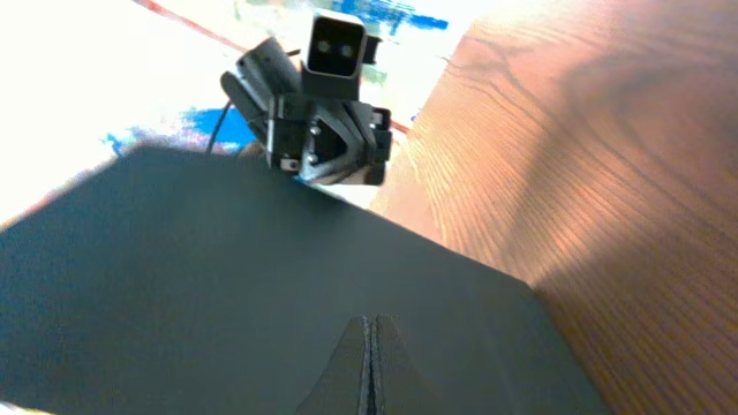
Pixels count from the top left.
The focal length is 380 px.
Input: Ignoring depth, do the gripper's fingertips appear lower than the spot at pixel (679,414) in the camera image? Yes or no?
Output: No.
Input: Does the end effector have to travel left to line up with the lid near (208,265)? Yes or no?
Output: yes
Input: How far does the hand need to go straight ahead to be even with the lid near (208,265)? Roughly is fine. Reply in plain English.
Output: 3 inches more.
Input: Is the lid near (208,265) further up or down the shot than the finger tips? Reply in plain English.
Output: In the shot, the lid near (208,265) appears further up.
